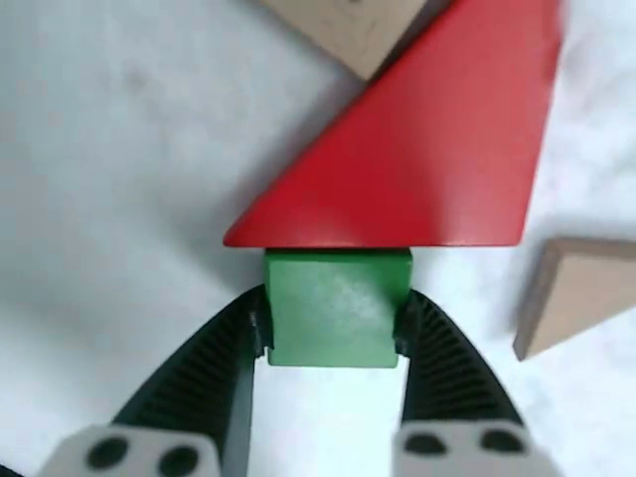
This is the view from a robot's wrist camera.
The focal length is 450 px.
Which is farther away in this picture, point x=544, y=277 or point x=612, y=384?
a. point x=544, y=277 b. point x=612, y=384
Answer: b
Where along the depth axis is point x=29, y=168, counting from the camera?
a. 63 cm b. 11 cm c. 35 cm d. 19 cm
Answer: b
How far away from the viewer does point x=320, y=139 sit?
a. 4 cm b. 9 cm c. 6 cm d. 3 cm
Answer: b
Distance of point x=556, y=374 from the lens?
a. 13 cm b. 26 cm c. 18 cm
Answer: a
Point x=235, y=181 — depth?
a. 17 cm b. 11 cm
Answer: b
What is the distance between the camera and point x=23, y=82?
a. 39 cm b. 15 cm c. 10 cm d. 24 cm
Answer: c
Estimate the true distance between point x=235, y=181 and point x=544, y=277.
a. 14 cm b. 8 cm
Answer: b
Estimate how far point x=612, y=384 lies from point x=29, y=168 in the physical scene.
a. 17 cm b. 25 cm c. 11 cm d. 38 cm
Answer: a
